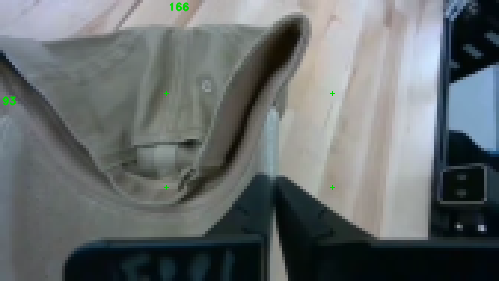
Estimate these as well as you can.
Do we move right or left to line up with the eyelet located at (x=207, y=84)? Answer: left
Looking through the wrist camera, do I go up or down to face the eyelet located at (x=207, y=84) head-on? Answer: up
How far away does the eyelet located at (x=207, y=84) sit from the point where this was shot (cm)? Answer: 19.5
